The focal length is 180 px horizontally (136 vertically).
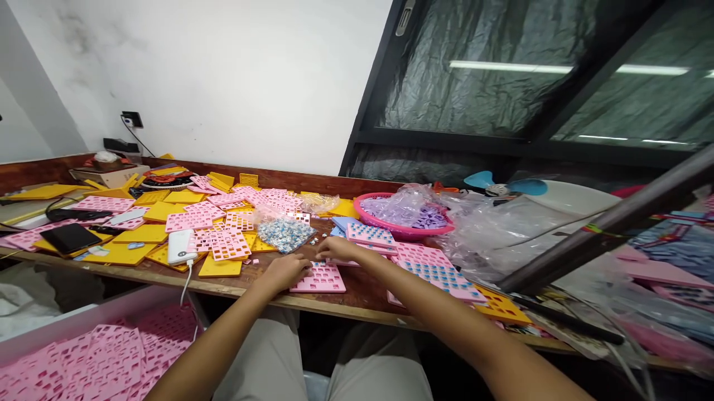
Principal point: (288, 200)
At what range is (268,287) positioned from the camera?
359 millimetres

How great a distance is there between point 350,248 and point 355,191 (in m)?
0.60

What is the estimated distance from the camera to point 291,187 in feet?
3.20

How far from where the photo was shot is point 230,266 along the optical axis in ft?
1.57

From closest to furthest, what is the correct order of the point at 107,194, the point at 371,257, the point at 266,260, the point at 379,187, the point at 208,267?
1. the point at 371,257
2. the point at 208,267
3. the point at 266,260
4. the point at 107,194
5. the point at 379,187

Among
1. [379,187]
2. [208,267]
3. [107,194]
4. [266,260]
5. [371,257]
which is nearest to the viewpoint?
[371,257]

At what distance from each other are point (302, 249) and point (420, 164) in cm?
87.4

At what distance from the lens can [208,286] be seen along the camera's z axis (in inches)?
16.45

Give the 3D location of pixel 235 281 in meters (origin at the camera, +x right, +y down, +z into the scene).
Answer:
(-0.136, 0.276, 0.454)

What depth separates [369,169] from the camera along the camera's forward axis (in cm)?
101.0

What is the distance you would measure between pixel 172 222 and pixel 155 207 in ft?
0.47

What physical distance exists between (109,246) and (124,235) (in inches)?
1.91

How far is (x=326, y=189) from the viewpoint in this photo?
94.3 cm

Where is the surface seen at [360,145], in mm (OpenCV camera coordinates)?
(371, -380, 913)

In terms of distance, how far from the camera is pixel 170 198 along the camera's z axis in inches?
29.71

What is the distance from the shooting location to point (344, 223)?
2.264 feet

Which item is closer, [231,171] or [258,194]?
[258,194]

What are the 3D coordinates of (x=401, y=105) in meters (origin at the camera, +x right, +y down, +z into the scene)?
(0.518, -0.582, 0.808)

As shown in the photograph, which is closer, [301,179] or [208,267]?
[208,267]

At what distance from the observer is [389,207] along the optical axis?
0.64 meters

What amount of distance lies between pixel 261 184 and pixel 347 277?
0.71 metres

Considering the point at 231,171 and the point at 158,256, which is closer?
the point at 158,256

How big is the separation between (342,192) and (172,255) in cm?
81.3
